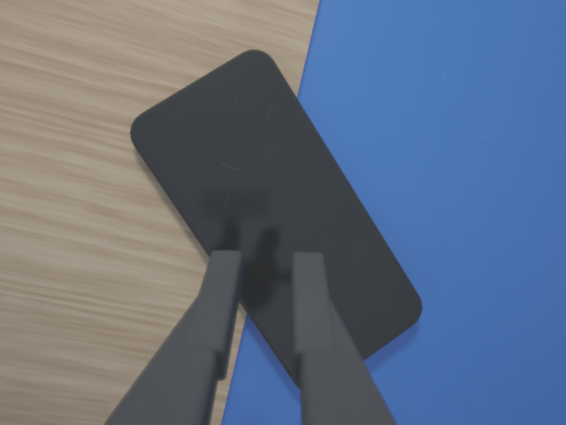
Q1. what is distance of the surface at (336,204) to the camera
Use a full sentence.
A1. In this image, the depth of the surface at (336,204) is roughly 17.4 cm.

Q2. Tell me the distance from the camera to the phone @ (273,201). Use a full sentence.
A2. The distance from the camera to the phone @ (273,201) is 17.0 cm.

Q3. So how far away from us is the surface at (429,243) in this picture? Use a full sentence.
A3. Along the camera's viewing axis, the surface at (429,243) is 19.3 cm out.

